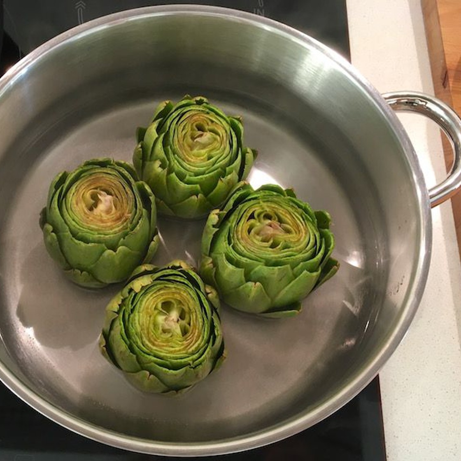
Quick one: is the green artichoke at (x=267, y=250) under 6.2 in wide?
Yes.
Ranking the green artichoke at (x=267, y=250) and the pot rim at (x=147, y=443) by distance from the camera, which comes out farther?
For the green artichoke at (x=267, y=250) versus the pot rim at (x=147, y=443), the deeper object is the green artichoke.
